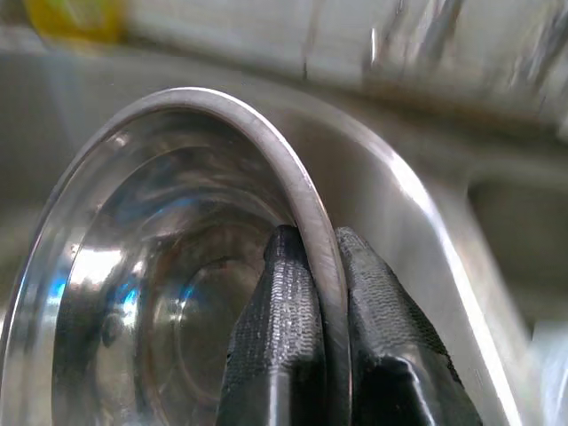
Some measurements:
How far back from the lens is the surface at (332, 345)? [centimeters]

Looks like 6.6cm.

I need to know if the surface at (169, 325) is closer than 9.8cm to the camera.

no

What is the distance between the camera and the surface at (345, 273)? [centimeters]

It's 7.2cm away.

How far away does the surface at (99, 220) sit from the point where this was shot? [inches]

Roughly 6.1in.

